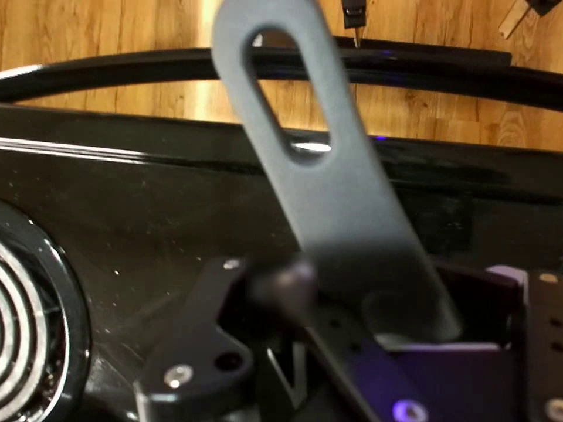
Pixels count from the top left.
From the viewpoint, pixel x=393, y=34 is farther than pixel x=343, y=303 by approximately 957 mm.
From the viewpoint, pixel x=88, y=46 is farther than the oven door handle near x=433, y=65 by approximately 1006 mm.
From the viewpoint, pixel x=538, y=141 is farther than the slotted grey handle near x=339, y=193 by approximately 905 mm.
